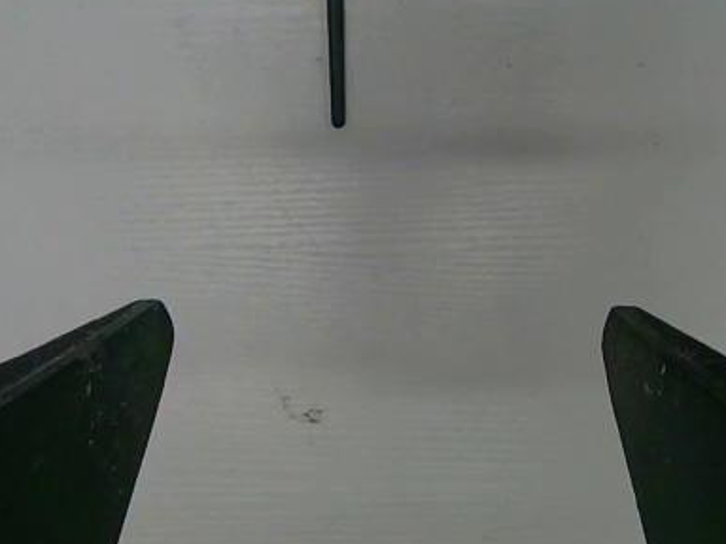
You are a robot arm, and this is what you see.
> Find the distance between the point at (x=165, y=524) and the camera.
Roughly 30.2 centimeters.
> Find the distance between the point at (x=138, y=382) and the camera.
Roughly 13.9 centimeters.
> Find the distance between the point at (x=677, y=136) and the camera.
Roughly 23.3 centimeters.
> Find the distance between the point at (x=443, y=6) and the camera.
Roughly 22.3 centimeters.
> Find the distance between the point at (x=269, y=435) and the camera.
Roughly 28.4 centimeters.
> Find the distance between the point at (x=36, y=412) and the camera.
Roughly 10.3 centimeters.
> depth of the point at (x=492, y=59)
22.8 centimeters, roughly.
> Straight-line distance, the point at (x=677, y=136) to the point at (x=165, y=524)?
Around 24.1 centimeters.
